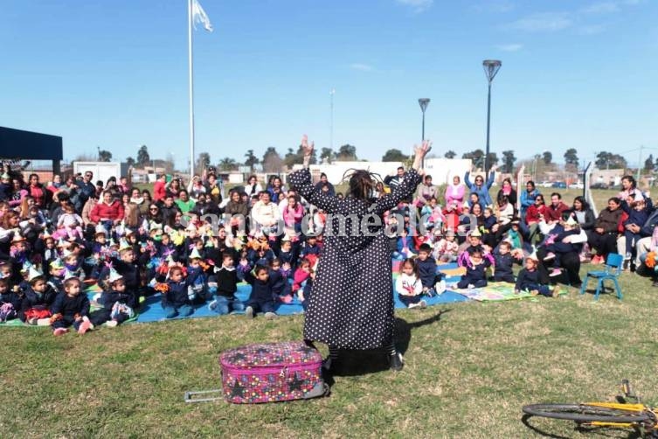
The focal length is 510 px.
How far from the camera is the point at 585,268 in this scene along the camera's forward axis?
973 cm

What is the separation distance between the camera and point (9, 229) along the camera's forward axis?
28.4ft

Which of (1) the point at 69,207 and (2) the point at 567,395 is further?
(1) the point at 69,207

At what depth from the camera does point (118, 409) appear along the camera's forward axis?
158 inches

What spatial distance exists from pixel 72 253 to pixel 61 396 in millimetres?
4802

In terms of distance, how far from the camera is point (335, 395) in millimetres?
4238

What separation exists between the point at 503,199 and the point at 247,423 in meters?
9.23

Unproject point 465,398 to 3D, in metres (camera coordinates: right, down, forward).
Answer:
(1.12, 1.47, 4.18)

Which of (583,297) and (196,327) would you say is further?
(583,297)

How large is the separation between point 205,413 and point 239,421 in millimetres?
304

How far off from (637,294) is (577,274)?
2.89 ft

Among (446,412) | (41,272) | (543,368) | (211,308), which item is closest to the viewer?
(446,412)

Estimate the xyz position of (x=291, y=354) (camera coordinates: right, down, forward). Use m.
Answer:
(-0.30, 1.09, 4.11)

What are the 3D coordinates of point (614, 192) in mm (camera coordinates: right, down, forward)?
(18541, -1729, 33062)

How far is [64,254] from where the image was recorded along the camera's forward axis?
8.77 meters

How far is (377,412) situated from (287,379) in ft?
2.46

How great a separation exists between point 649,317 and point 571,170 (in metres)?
38.0

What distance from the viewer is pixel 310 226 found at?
10.2 m

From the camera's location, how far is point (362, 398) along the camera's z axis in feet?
13.7

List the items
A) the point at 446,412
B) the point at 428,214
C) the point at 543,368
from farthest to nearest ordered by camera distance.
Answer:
the point at 428,214
the point at 543,368
the point at 446,412

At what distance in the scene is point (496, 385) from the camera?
4.43m

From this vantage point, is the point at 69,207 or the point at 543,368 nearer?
the point at 543,368

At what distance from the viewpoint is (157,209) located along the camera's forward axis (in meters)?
9.77
